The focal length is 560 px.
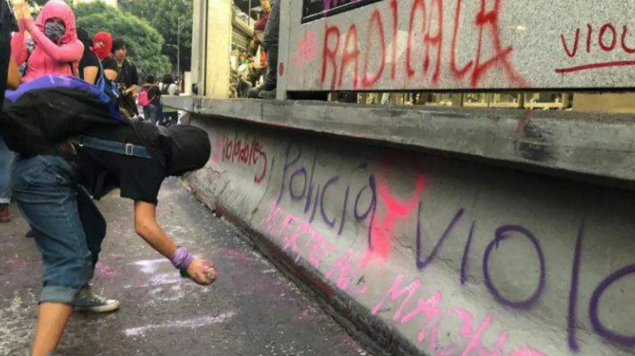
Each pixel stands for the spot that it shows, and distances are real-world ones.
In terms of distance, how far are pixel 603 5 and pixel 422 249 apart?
1267 mm

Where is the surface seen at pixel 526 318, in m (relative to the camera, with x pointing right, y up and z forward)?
(0.77, -0.52, 2.07)

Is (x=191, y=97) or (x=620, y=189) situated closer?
(x=620, y=189)

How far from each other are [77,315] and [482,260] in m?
2.31

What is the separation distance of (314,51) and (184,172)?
185cm

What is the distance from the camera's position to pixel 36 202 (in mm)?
2475

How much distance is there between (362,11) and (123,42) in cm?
626

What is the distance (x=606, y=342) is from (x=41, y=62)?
420 cm

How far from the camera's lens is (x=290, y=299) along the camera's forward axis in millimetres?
3417

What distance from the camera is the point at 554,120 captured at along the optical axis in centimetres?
176

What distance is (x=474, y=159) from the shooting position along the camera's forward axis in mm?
2196

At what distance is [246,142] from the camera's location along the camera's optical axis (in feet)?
17.7

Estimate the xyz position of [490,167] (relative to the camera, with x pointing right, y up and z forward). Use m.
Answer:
(0.71, 0.04, 2.28)

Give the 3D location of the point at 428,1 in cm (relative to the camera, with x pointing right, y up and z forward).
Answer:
(57, 91, 288)

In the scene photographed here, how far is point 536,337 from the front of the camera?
2010 millimetres

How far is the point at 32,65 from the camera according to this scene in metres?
4.34

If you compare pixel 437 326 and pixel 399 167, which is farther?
pixel 399 167

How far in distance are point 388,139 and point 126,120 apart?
122 centimetres

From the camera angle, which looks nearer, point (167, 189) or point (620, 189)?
point (620, 189)

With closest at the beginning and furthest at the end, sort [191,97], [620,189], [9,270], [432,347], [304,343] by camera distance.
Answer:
[620,189] → [432,347] → [304,343] → [9,270] → [191,97]

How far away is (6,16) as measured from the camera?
1984 mm

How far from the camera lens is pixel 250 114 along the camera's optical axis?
15.4 feet

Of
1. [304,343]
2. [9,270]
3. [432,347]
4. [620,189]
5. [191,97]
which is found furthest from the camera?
[191,97]
